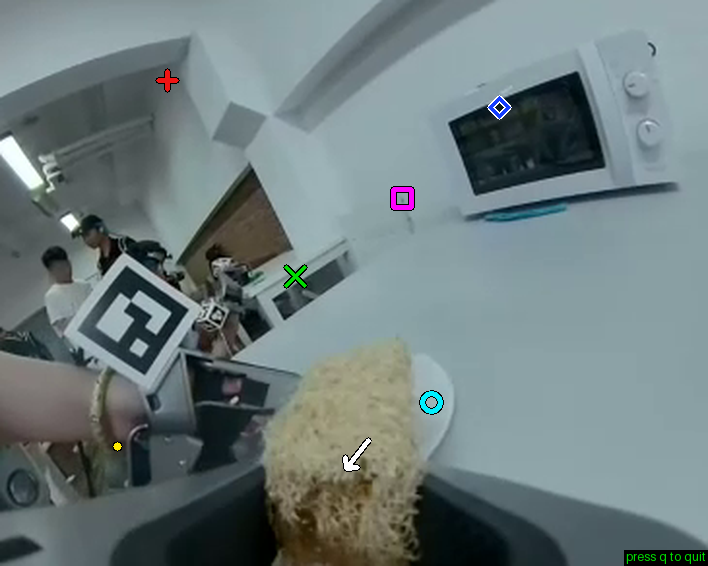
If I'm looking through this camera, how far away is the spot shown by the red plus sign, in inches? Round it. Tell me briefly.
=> About 83 in.
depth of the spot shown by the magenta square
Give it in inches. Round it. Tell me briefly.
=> That's 38 in.
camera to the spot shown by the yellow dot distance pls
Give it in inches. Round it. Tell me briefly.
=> 6 in from the camera.
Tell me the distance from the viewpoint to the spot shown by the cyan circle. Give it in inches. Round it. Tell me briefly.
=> I'd say 8 in.
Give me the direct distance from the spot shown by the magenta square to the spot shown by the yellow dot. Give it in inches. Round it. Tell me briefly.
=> Roughly 38 in in a straight line.
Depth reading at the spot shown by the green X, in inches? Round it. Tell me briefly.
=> 47 in, roughly.
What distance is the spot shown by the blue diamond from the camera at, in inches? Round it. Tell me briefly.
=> Around 19 in.
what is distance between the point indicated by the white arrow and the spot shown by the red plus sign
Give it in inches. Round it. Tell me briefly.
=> About 128 in, straight-line.
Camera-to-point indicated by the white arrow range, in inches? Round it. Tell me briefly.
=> Estimated at 3 in.
